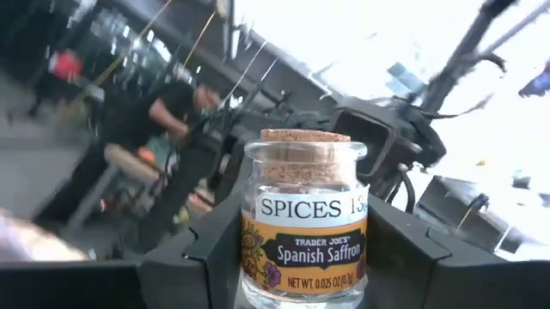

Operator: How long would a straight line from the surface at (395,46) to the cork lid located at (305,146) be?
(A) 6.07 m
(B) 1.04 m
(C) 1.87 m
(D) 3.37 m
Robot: D
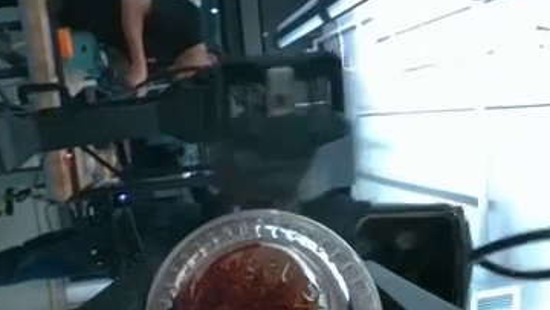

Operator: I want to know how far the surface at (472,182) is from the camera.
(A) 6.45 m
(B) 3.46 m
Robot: B
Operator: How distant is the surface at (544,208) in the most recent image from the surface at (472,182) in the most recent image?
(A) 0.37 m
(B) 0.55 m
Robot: B
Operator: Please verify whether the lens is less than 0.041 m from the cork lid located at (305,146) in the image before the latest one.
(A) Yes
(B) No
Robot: B
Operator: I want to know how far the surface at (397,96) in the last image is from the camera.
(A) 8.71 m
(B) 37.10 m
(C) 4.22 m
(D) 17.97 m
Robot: C
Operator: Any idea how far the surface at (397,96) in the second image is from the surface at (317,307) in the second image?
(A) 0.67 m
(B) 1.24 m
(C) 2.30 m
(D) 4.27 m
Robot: D
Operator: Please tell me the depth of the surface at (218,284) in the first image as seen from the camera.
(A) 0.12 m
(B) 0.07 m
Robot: B
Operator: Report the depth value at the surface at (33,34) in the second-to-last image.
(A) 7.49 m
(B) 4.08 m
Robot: B
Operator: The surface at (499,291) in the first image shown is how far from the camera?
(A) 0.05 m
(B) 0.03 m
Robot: A
